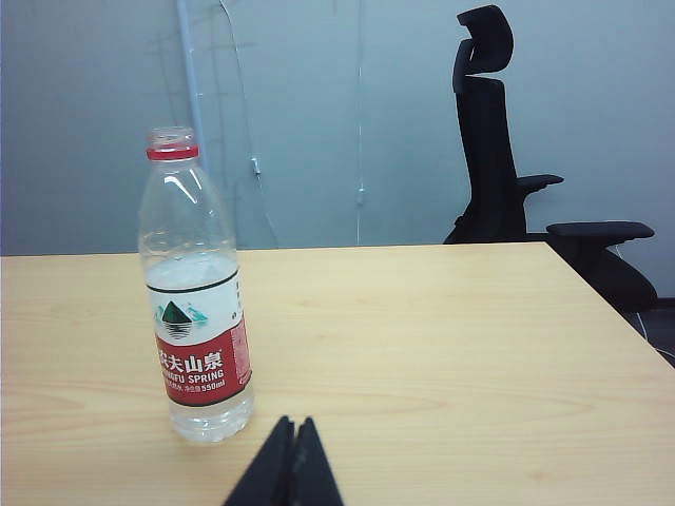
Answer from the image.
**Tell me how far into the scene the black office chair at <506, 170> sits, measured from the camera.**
The camera is 1205 mm from the black office chair at <506, 170>.

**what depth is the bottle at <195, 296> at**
Its depth is about 309 mm.

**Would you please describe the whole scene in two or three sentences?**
A clear plastic water bottle with a red and white label stands uncapped on a light wood table, partly filled with water. Behind the table are a black chair and a plain bluish-grey wall with thin cables hanging along it. The dark tips of a gripper are visible at the bottom edge of the photo.

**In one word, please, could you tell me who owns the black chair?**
Unknown.

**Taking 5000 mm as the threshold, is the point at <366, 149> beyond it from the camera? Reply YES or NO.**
NO

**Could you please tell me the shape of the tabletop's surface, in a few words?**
Flat and rectangular.

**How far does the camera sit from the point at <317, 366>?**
Roughly 444 mm from the viewpoint.

